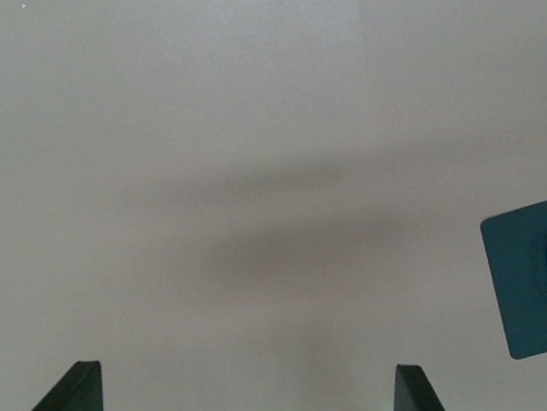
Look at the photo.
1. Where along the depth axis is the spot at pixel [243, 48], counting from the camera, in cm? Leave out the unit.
55.1
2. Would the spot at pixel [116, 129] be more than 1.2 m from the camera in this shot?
no
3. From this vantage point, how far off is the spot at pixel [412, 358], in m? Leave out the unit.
0.659
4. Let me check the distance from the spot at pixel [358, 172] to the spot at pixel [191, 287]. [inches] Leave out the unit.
10.1
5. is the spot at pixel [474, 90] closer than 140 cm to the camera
yes
